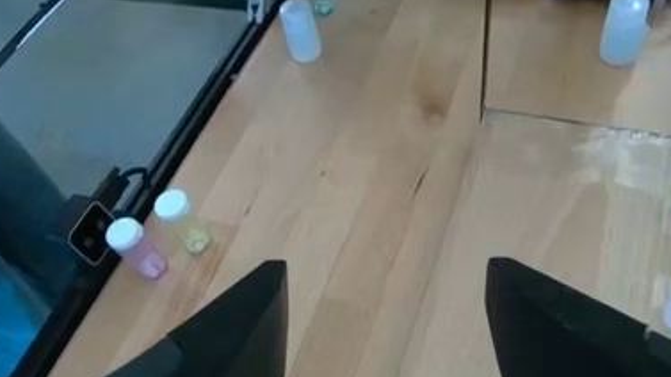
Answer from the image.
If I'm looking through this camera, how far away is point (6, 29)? 247.0 centimeters
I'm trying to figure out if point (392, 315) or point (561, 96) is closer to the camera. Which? Point (392, 315)
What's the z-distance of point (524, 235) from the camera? 40.2 centimeters
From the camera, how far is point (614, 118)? 50.2 centimeters
